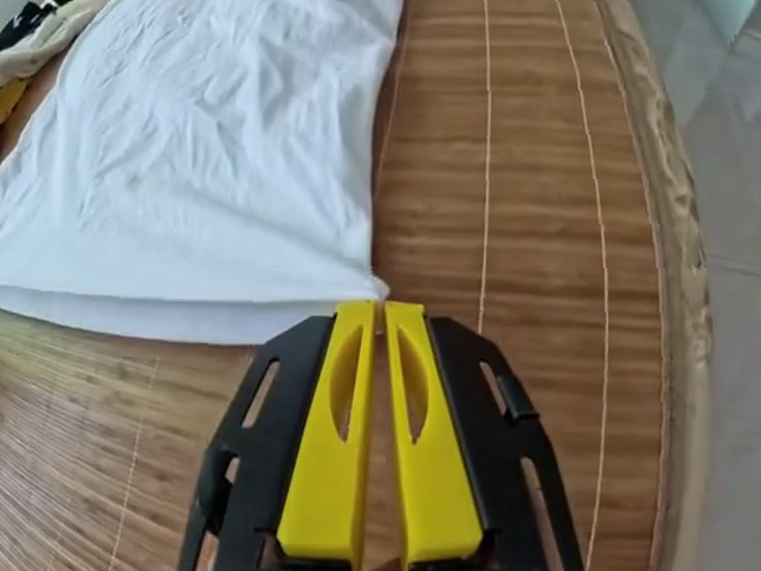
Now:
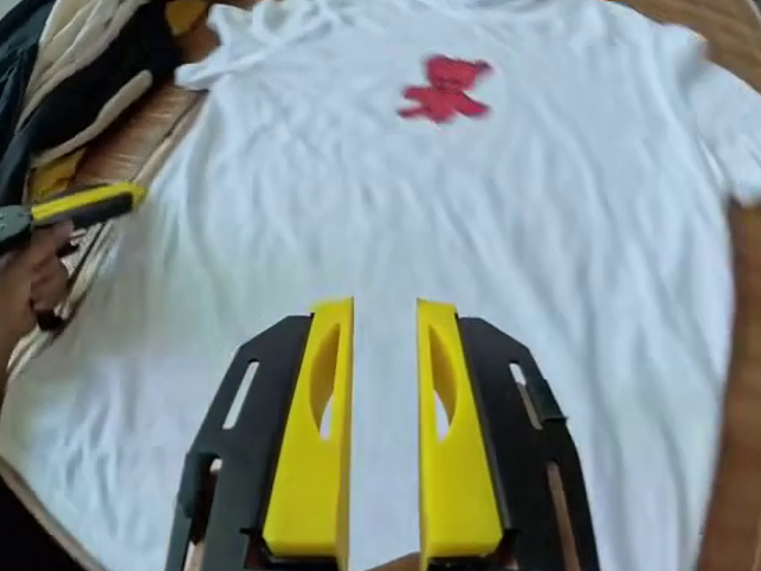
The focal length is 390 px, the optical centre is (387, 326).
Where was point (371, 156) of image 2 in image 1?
[66, 221]
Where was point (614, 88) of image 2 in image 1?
[287, 57]
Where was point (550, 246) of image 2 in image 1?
[157, 277]
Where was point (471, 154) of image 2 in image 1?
[125, 195]
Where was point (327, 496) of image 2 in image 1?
moved
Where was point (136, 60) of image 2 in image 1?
out of view
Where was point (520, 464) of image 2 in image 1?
on the gripper
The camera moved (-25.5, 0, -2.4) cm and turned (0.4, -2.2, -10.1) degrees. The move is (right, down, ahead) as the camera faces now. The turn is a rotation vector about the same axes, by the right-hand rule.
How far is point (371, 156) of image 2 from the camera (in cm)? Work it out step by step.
In image 1: (66, 221)
Lens distortion: too large to triangulate
Estimated depth ≈ 32.0 cm
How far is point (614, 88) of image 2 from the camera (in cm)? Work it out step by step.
In image 1: (287, 57)
Lens distortion: too large to triangulate
Estimated depth ≈ 30.3 cm
